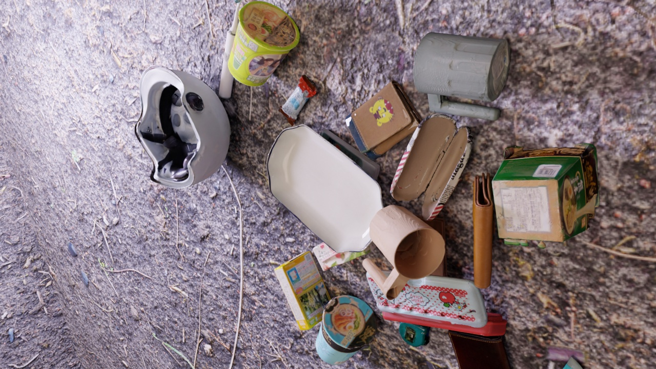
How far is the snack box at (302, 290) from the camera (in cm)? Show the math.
Opposite edges: (291, 259), (319, 322)
True size ≈ 14.2 cm
Apparent size = √((319 - 291)² + (322 - 259)²) = 69 px
Focal length ≈ 470 px
Depth = focal length · true size / apparent size = 470 · 14.2 / 69 = 96.7 cm
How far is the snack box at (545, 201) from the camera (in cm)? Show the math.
Opposite edges: (493, 195), (599, 195)
True size ≈ 13.6 cm
Apparent size = 599 - 493 = 106 px
Depth = focal length · true size / apparent size = 470 · 13.6 / 106 = 60.3 cm
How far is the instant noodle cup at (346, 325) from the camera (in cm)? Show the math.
Opposite edges: (341, 295), (341, 363)
True size ≈ 13.6 cm
Apparent size = 363 - 295 = 68 px
Depth = focal length · true size / apparent size = 470 · 13.6 / 68 = 94.0 cm
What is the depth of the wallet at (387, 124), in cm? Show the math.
Opposite edges: (354, 141), (410, 100)
True size ≈ 11.3 cm
Apparent size = √((410 - 354)² + (141 - 100)²) = 69 px
Depth = focal length · true size / apparent size = 470 · 11.3 / 69 = 77.0 cm
